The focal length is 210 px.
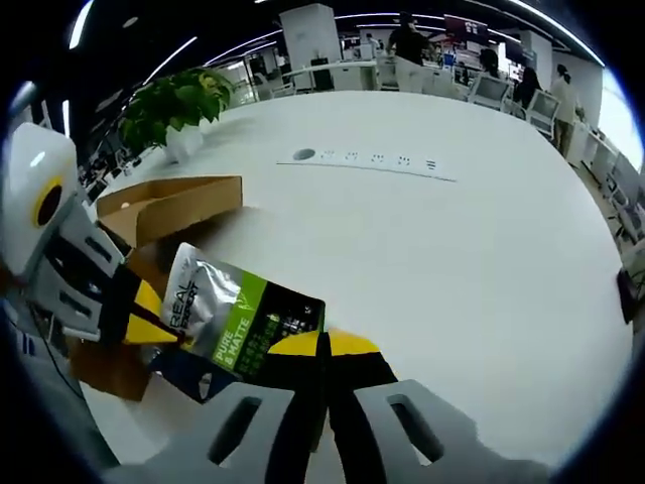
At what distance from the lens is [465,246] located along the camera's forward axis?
0.183 m

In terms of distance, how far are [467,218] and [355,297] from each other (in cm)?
16.1

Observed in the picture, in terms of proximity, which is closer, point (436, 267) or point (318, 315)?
point (318, 315)

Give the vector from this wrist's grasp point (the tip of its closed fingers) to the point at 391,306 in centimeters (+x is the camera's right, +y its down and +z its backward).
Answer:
(4.5, 0.0, -3.5)

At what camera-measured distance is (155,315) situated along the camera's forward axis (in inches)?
4.39

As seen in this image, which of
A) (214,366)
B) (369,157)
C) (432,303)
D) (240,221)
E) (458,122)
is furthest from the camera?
(458,122)

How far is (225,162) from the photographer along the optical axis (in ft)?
1.345

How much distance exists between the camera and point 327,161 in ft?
1.062

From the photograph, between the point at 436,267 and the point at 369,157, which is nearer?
the point at 436,267

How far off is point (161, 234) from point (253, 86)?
5.847 metres

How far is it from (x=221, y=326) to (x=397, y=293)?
0.468 ft

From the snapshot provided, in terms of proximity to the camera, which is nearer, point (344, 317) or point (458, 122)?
point (344, 317)

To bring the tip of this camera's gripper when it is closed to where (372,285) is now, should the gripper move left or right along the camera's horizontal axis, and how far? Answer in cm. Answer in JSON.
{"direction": "right", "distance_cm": 3.1}

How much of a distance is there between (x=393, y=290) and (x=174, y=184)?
1.266 ft

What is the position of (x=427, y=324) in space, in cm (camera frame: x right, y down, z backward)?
(8.3, 6.8, -14.5)

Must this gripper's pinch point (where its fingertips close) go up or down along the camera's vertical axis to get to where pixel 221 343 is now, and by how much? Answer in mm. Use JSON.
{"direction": "down", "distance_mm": 21}

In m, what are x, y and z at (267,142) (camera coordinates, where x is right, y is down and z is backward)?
(-0.125, -0.215, -0.432)

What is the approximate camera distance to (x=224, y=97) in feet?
1.646

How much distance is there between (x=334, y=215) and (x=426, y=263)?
4.54 inches

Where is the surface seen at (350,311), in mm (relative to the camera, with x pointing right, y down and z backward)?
(22, 60, -167)

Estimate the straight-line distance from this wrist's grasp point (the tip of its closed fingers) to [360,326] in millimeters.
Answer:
36

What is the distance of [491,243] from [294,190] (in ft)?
0.844

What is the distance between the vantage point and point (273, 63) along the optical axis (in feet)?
13.085

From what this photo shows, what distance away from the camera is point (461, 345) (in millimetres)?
126

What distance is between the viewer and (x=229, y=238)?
0.248 metres

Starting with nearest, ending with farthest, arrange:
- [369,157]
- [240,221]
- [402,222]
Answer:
[402,222] < [240,221] < [369,157]

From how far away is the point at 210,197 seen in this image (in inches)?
8.04
